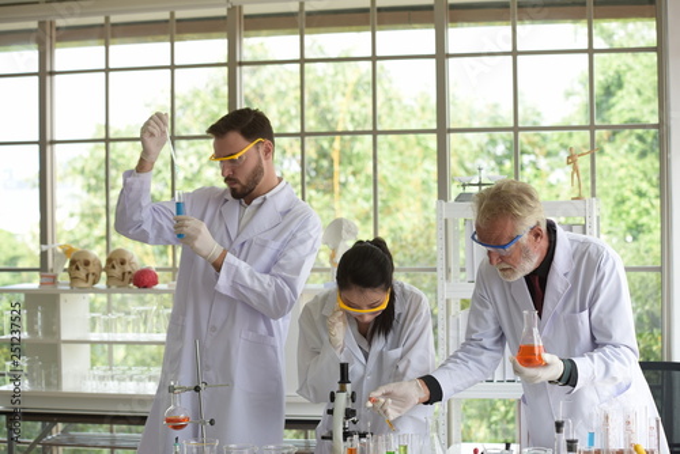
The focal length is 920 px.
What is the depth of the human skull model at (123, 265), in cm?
435.9
